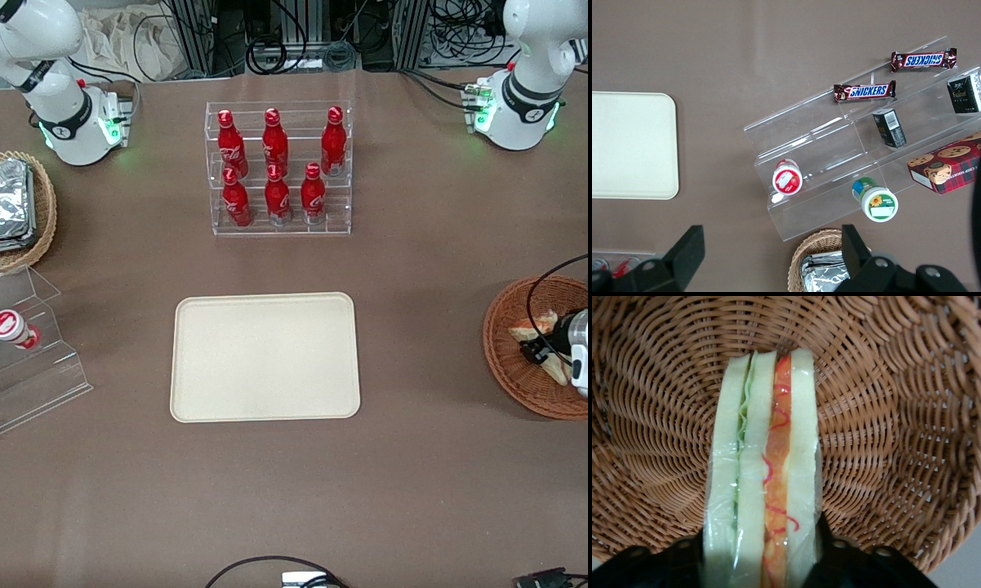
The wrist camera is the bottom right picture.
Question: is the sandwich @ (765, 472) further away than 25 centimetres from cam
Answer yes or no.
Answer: no

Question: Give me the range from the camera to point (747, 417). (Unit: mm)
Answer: 112 millimetres

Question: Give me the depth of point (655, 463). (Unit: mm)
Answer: 190 millimetres

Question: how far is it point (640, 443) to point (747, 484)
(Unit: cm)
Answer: 12.8 centimetres

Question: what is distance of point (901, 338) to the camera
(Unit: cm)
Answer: 12.2 centimetres

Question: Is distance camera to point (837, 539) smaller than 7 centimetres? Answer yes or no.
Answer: no

